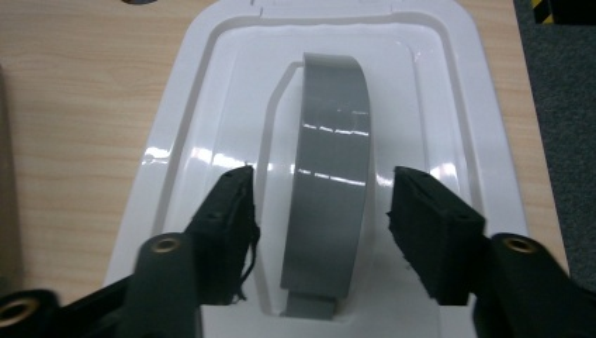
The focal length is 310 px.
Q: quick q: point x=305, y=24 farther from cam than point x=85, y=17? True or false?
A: false
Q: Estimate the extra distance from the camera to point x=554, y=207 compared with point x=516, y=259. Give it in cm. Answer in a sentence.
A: The extra depth of point x=554, y=207 over point x=516, y=259 is 7.1 cm.
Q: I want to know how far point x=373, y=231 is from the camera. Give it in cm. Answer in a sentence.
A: Relative to the camera, point x=373, y=231 sits at a depth of 13.4 cm.
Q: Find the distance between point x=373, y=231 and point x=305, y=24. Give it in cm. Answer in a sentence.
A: Measured point to point, point x=373, y=231 and point x=305, y=24 are 12.9 cm apart.
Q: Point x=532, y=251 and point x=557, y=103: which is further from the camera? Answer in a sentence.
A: Of point x=532, y=251 and point x=557, y=103, the more remote from the camera is point x=557, y=103.
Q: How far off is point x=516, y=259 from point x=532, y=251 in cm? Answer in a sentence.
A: The distance separating point x=532, y=251 and point x=516, y=259 is roughly 0.6 cm.
